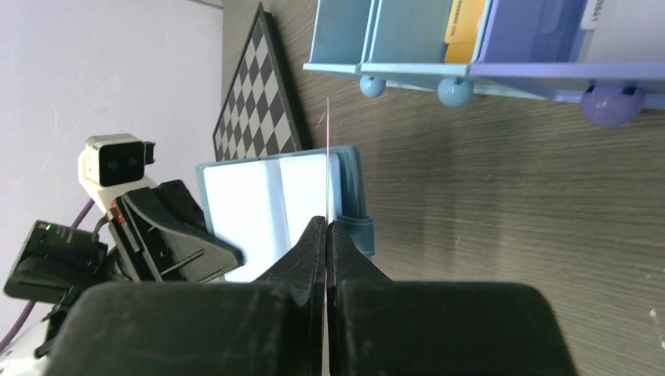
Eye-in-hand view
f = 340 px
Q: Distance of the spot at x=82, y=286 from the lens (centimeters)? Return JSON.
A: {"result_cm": 31.5}
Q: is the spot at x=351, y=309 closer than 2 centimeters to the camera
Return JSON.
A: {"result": false}
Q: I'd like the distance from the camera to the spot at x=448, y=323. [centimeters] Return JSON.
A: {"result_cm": 3.2}
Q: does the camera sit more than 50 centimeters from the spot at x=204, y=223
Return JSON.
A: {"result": false}
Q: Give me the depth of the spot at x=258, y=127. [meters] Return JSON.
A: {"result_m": 0.487}
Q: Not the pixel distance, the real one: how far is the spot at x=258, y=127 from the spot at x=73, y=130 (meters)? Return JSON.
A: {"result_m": 0.432}
